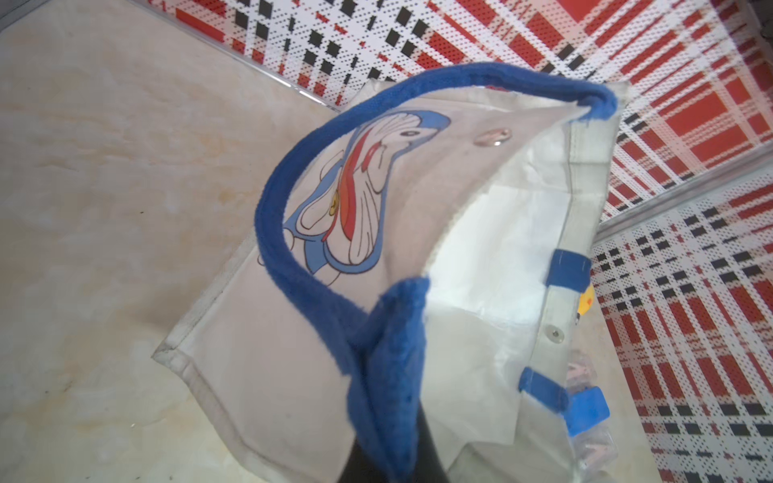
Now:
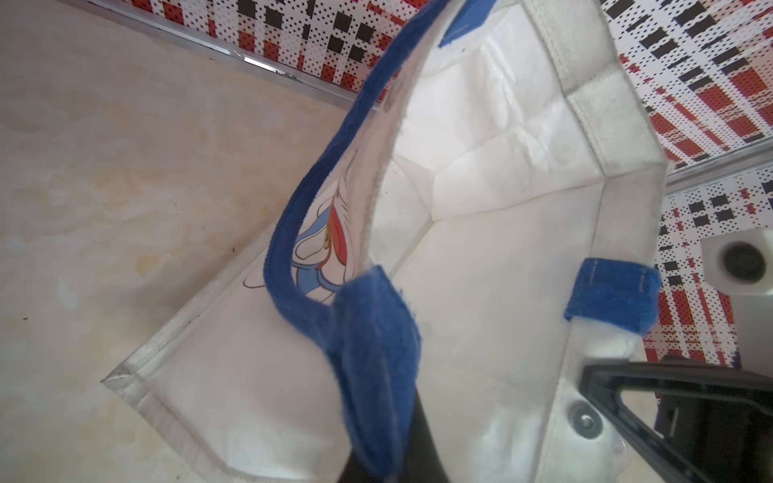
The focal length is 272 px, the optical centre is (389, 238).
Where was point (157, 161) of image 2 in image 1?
[240, 137]
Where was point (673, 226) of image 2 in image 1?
[627, 257]
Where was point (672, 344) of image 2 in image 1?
[644, 360]
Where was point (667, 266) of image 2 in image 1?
[628, 290]
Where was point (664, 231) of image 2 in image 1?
[621, 261]
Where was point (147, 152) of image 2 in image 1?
[235, 131]
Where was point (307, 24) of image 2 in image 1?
[349, 74]
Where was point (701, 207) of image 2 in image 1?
[645, 240]
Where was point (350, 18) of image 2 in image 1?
[380, 73]
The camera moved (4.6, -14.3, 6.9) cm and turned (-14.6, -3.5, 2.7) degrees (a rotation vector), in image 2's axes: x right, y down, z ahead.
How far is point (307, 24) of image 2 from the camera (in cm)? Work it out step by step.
Match in image 1: (349, 74)
Lens distortion: small, but non-square pixels can throw off triangulation
Estimated depth ≈ 36.0 cm
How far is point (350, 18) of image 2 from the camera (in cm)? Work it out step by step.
Match in image 1: (380, 73)
Lens distortion: small, but non-square pixels can throw off triangulation
Estimated depth ≈ 35.1 cm
